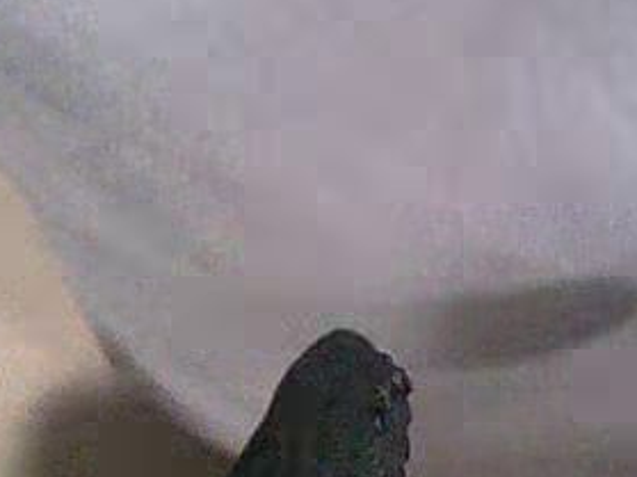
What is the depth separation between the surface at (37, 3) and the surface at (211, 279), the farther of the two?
The gap is 0.040 m.
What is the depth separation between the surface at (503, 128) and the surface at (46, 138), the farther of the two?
The gap is 0.033 m.
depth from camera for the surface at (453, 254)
Depth: 0.117 m.
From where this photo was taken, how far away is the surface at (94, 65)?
Estimated at 0.114 m.
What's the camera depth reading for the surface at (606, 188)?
Estimated at 0.102 m.
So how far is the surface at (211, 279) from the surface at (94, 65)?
0.046 m
